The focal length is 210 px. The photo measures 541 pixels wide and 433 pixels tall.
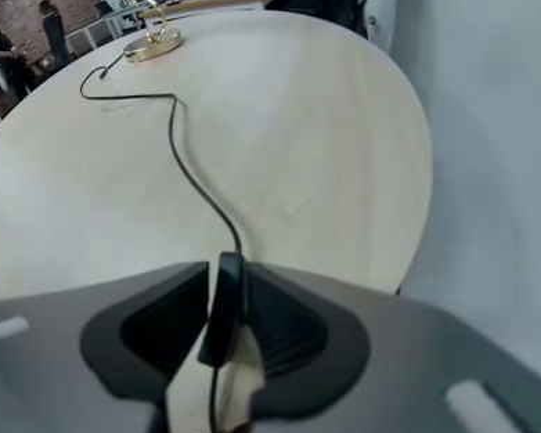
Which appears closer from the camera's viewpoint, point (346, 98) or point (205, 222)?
point (205, 222)

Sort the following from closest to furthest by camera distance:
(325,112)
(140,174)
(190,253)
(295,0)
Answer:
(190,253) < (140,174) < (325,112) < (295,0)

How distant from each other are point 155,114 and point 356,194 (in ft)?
0.804

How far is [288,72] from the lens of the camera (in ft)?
0.818

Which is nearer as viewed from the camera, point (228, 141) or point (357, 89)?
point (228, 141)

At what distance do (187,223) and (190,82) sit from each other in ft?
0.760

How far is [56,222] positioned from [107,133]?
132 millimetres

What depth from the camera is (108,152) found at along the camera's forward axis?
187 millimetres

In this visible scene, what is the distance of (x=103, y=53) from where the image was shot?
39.2 cm

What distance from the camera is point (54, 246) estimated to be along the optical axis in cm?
13.5

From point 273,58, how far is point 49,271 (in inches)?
15.66

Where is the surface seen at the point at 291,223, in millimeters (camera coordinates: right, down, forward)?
(15, 5, 153)

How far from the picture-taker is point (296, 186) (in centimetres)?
16.7

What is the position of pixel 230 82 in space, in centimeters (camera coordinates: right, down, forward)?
(-5.0, -18.2, 24.3)

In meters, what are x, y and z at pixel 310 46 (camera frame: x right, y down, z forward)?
(0.085, -0.290, 0.295)

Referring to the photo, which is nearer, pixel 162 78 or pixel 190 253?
pixel 190 253

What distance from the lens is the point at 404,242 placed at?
0.145 metres

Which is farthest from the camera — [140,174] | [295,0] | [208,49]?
[295,0]

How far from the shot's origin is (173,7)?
67.1 centimetres

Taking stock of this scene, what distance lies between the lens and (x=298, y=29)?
34.3 centimetres

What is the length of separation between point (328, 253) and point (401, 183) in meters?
0.090

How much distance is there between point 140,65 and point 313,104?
0.375m

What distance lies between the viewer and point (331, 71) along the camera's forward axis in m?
0.249
